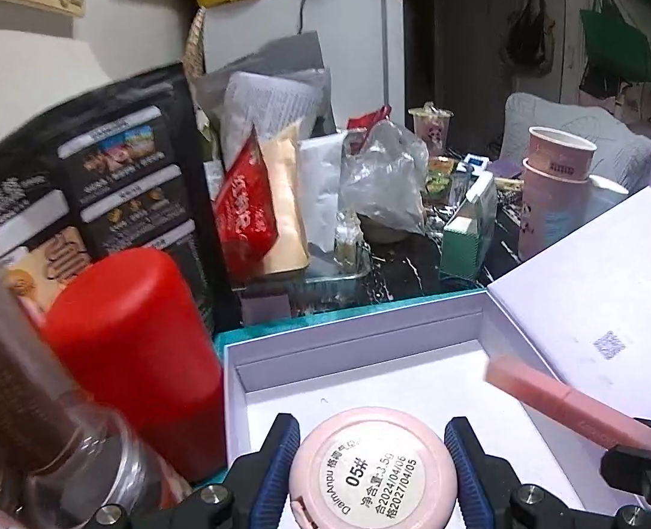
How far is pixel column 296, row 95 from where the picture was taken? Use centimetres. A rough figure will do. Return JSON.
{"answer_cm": 45}
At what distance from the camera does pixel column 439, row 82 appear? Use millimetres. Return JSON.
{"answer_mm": 3341}
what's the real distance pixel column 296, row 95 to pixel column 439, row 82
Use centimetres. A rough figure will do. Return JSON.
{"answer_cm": 354}
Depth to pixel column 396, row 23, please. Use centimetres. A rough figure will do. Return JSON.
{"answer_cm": 81}
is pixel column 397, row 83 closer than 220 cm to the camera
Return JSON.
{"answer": true}
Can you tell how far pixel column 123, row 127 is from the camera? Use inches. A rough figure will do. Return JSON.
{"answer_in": 10}
